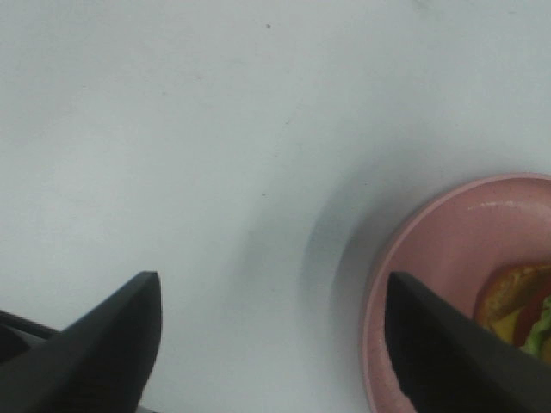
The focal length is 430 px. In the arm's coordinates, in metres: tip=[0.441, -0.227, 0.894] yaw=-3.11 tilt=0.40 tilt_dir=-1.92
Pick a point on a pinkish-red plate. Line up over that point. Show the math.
Pinkish-red plate: pixel (443, 249)
Spot straight below the gripper: (234, 243)
Error right in the picture ≈ 0.130 m
Error up in the picture ≈ -0.004 m
Picture right, in the arm's axes = (cos(yaw), sin(yaw)) = (cos(-3.11), sin(-3.11)) = (-1.000, -0.032)
Picture up, in the arm's axes = (-sin(yaw), cos(yaw)) = (0.032, -1.000)
Move = error right · picture right + error up · picture up = 0.130 · (-1.000, -0.032) + (-0.004) · (0.032, -1.000) = (-0.130, 0.000) m
Target = tip + move = (0.441, -0.227) + (-0.130, 0.000) = (0.311, -0.227) m
Distance to move = √((-0.130)² + 0.000²) = 0.130 m
Lined up already (within 0.02 m)? 0.130 ≥ 0.02, so no
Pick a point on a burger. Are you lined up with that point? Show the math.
Burger: pixel (518, 312)
Spot straight below the gripper: (234, 243)
Error right in the picture ≈ 0.150 m
Error up in the picture ≈ -0.034 m
Picture right, in the arm's axes = (cos(yaw), sin(yaw)) = (cos(-3.11), sin(-3.11)) = (-1.000, -0.032)
Picture up, in the arm's axes = (-sin(yaw), cos(yaw)) = (0.032, -1.000)
Move = error right · picture right + error up · picture up = 0.150 · (-1.000, -0.032) + (-0.034) · (0.032, -1.000) = (-0.151, 0.029) m
Target = tip + move = (0.441, -0.227) + (-0.151, 0.029) = (0.290, -0.198) m
Distance to move = √((-0.151)² + 0.029²) = 0.154 m
Lined up (within 0.02 m)? 0.154 ≥ 0.02, so no
